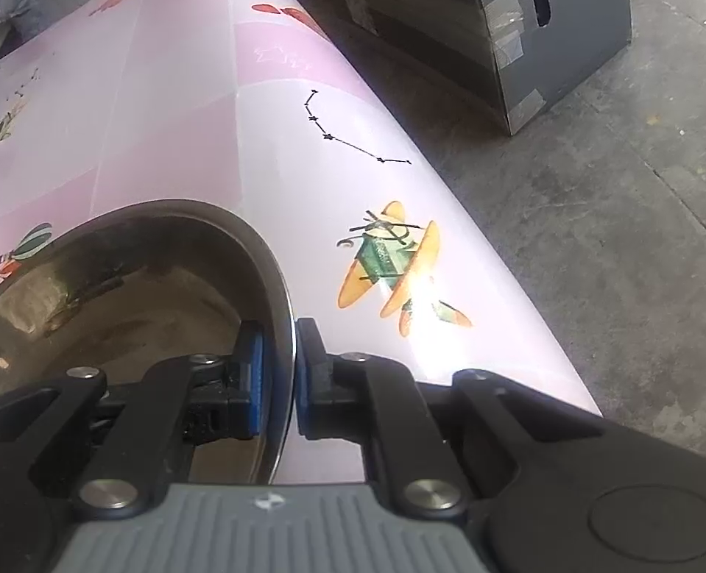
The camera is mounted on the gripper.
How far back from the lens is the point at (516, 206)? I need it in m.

0.793

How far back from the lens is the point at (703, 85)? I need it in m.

0.775

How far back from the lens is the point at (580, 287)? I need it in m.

0.690

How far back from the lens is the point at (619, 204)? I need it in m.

0.731

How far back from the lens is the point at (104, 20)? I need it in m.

0.501

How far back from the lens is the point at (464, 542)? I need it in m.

0.053

